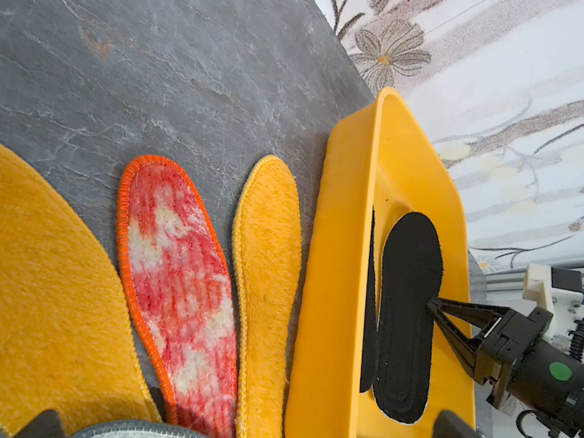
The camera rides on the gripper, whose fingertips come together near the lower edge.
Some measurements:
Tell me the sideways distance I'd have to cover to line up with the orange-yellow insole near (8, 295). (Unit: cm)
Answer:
Left 10.6cm
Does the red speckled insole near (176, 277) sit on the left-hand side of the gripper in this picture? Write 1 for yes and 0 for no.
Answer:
1
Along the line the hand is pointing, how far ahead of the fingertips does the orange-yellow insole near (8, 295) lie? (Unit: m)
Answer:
0.065m
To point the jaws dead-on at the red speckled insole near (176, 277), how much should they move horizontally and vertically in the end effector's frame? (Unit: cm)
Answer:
Left 4.6cm, then down 3.7cm
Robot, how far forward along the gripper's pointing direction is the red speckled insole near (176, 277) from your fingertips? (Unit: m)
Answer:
0.121m
